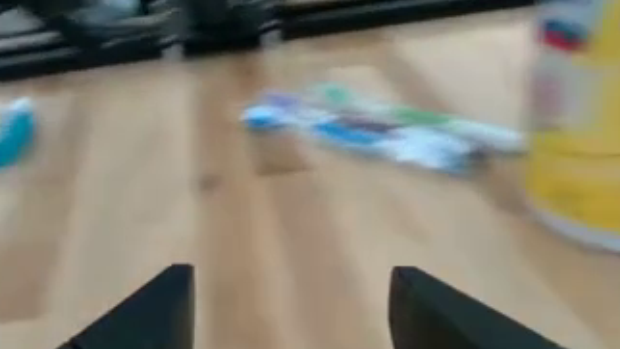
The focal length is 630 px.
I'd like the distance from the camera to point (355, 203).
Answer:
about 406 mm
distance camera point (380, 317)
Answer:
about 315 mm
If I'm looking through this camera, how far away is point (224, 342)?
Answer:
about 303 mm
Not the pixel distance, the real one: how far is point (380, 317) from point (516, 297)?
Answer:
about 68 mm
Measure point (355, 203) to point (586, 18), straight line.
Answer:
about 167 mm
Range to point (567, 8)?
Answer:
about 315 mm
Please report the distance between the lens and point (586, 18).
Answer:
about 306 mm
